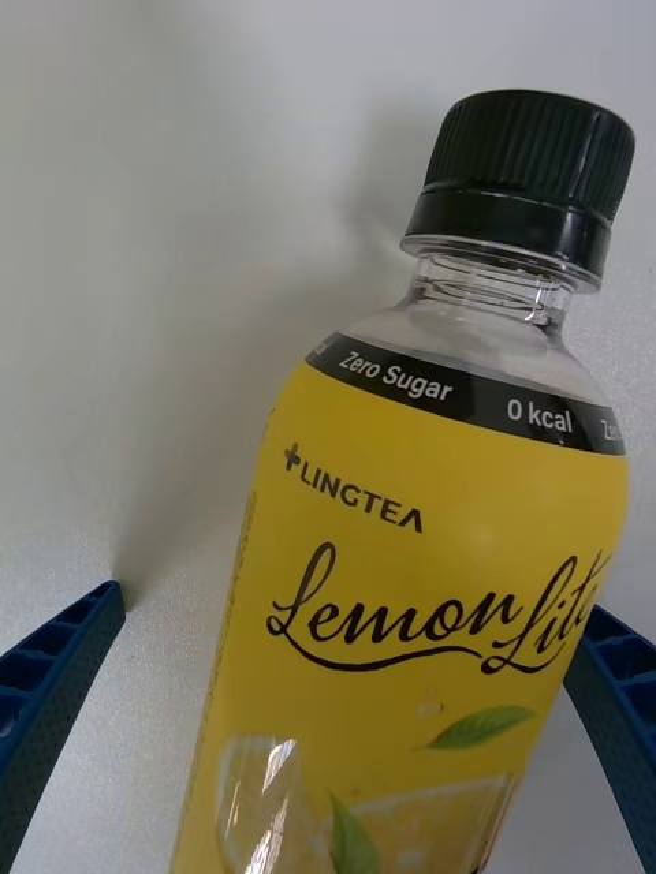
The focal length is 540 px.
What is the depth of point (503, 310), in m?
0.08
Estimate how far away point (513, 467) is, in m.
0.07
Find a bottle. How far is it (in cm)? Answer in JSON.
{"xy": [420, 544], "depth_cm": 6.9}
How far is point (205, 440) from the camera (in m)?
0.13
